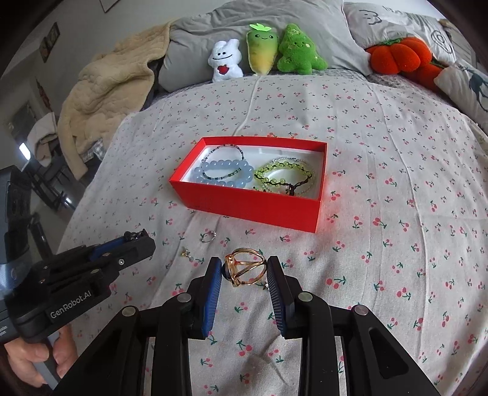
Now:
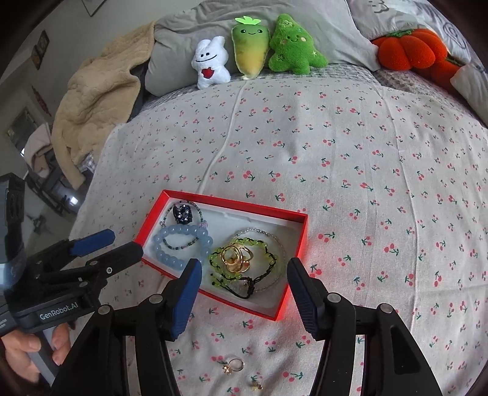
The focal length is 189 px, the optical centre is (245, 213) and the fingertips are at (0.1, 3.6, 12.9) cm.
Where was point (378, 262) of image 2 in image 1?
[383, 190]
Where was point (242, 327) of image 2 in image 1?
[280, 241]
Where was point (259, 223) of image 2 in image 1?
[288, 154]
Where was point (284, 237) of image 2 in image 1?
[310, 161]
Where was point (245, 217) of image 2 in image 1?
[277, 151]
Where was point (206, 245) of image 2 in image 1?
[247, 172]
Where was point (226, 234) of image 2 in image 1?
[263, 163]
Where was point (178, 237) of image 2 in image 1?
[218, 171]
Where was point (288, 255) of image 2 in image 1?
[316, 171]
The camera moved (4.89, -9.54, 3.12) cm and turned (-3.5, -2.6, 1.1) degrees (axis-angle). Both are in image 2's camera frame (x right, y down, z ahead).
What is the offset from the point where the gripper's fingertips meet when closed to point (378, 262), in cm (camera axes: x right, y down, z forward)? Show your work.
In image 1: (383, 190)
Lens distortion: too large to triangulate
Depth ≈ 15.2 cm
Right of the camera ≈ 13.5 cm
Down from the camera ≈ 5.0 cm
Offset = (right, down, depth) - fingertips = (13.5, 5.0, 15.2) - (0.1, 3.6, 12.9) = (13.4, 1.4, 2.3) cm
Would the fingertips close on that exact spot? no
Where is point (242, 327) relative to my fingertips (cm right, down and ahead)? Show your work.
In image 1: (280, 241)
Lens distortion: too large to triangulate
Depth ≈ 16.1 cm
Right of the camera ≈ -0.3 cm
Down from the camera ≈ 11.2 cm
Offset = (right, down, depth) - fingertips = (-0.3, 11.2, 16.1) - (0.1, 3.6, 12.9) = (-0.4, 7.6, 3.2) cm
Would the fingertips close on that exact spot? no
